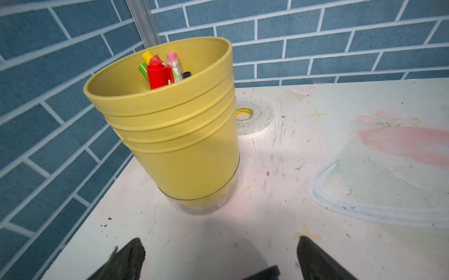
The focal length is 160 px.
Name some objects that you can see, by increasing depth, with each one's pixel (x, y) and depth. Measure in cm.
- yellow bucket: [183, 133]; 10.5 cm
- white tape roll: [261, 119]; 29.3 cm

